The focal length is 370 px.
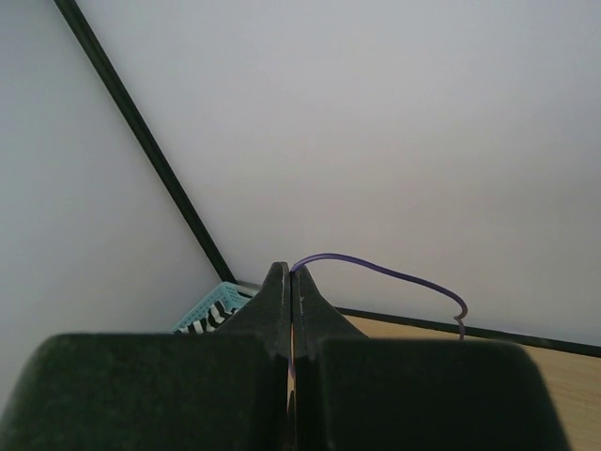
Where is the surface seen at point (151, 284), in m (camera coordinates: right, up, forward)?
(-0.419, -0.156, 1.020)

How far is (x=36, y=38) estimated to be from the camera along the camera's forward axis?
0.787 m

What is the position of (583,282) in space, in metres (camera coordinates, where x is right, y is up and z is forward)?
(0.470, -0.091, 0.611)

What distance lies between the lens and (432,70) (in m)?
0.525

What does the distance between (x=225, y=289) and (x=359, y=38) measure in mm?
841

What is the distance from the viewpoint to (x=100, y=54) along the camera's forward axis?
866 millimetres

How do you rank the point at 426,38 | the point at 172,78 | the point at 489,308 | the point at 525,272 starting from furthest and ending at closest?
1. the point at 172,78
2. the point at 489,308
3. the point at 525,272
4. the point at 426,38

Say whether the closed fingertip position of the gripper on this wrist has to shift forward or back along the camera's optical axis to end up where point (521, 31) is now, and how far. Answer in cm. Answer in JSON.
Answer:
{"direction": "forward", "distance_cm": 29.8}

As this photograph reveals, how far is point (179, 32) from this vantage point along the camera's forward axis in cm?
71.4

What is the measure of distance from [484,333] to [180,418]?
86.9 cm

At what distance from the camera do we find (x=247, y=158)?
0.837 meters

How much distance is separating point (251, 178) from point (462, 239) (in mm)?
479

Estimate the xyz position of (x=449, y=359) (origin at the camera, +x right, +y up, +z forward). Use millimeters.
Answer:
(13, -12, 32)

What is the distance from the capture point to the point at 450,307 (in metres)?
0.805

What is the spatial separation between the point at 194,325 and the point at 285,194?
0.515 metres

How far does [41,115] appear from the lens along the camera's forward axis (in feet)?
2.622

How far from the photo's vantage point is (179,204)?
42.31 inches

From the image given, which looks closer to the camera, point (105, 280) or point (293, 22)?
point (293, 22)

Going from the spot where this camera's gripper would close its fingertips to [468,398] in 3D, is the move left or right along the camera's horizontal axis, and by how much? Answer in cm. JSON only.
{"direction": "right", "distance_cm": 1.9}

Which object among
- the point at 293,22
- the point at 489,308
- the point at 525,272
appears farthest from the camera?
the point at 489,308

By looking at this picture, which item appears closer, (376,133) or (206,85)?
(376,133)

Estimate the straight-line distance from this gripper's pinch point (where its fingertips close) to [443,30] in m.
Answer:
0.480

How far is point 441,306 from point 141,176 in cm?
82.6

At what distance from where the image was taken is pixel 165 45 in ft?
2.478

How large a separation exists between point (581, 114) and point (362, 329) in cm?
61.5

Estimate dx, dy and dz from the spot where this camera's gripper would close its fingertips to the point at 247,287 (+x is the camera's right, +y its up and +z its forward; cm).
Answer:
(-17.6, -17.6, 106.4)

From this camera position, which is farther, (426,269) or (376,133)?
(426,269)
